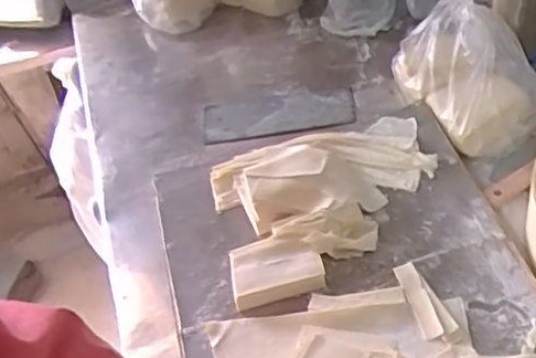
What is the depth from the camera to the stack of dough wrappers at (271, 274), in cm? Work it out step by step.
Opposite edges: (231, 283), (322, 258)
Actual size across the view: about 9.6 cm
Size in pixels = sqrt((322 - 231)^2 + (283 - 258)^2) = 94 px
Focal length: about 670 px
Depth = focal length * actual size / size in pixels = 670 * 9.6 / 94 = 68.4 cm
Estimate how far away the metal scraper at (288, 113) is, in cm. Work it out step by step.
Opposite edges: (203, 125), (355, 105)
Actual size across the view: about 19.9 cm
Size in pixels = sqrt((355 - 203)^2 + (125 - 105)^2) = 153 px
Depth = focal length * actual size / size in pixels = 670 * 19.9 / 153 = 87.1 cm
